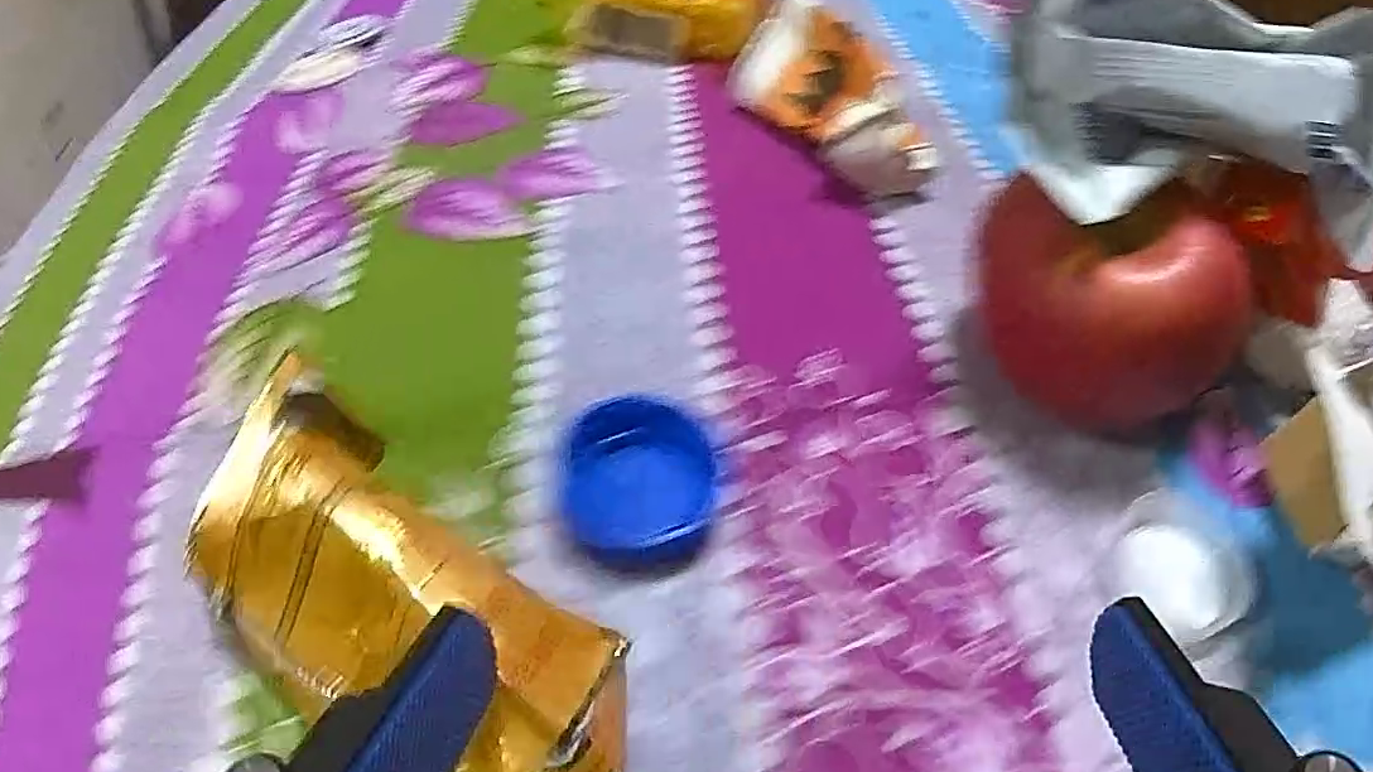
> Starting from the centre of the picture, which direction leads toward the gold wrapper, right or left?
left
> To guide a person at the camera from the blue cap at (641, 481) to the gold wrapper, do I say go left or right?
left
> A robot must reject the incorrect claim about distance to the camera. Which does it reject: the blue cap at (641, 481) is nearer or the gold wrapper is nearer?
the blue cap is nearer
